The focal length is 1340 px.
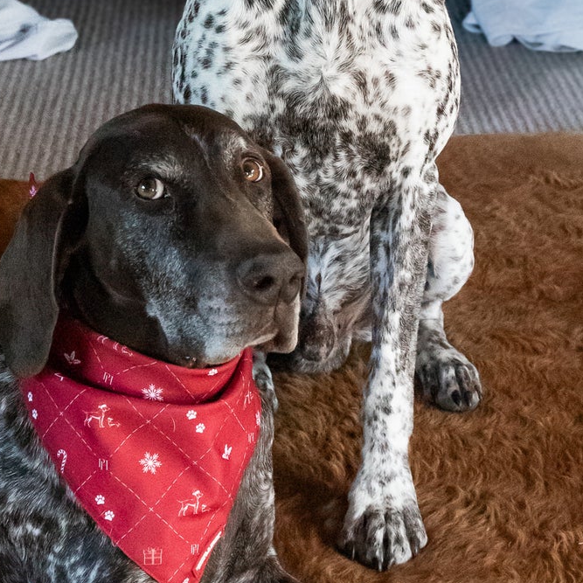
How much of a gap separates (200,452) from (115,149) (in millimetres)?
382

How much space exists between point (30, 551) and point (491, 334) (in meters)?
1.14

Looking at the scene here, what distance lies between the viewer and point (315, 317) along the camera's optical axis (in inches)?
88.6

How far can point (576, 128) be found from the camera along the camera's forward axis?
332 cm

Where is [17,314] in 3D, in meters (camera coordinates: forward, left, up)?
(1.56, 0.32, -0.03)

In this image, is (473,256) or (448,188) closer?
(473,256)

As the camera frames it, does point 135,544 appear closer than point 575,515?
Yes

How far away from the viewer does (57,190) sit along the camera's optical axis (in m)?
1.57

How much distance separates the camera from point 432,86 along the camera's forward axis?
6.57 ft

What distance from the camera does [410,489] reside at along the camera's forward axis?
81.0 inches

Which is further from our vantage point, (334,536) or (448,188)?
(448,188)

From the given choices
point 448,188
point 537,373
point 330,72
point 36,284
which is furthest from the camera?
point 448,188

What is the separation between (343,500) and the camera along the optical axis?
214 cm

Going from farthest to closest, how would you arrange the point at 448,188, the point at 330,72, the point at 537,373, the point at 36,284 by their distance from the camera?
the point at 448,188 > the point at 537,373 > the point at 330,72 > the point at 36,284

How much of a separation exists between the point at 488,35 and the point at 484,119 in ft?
1.66

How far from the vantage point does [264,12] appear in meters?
1.96

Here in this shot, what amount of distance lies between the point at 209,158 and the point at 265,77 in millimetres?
396

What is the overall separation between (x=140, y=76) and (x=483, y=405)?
1646 millimetres

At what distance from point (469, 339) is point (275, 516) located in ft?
1.97

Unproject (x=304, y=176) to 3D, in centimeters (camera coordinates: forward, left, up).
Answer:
(203, -2, 18)

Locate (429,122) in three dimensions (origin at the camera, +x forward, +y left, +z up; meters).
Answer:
(2.02, -0.21, 0.26)

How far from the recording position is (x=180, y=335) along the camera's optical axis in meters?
1.60

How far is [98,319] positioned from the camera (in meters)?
1.67
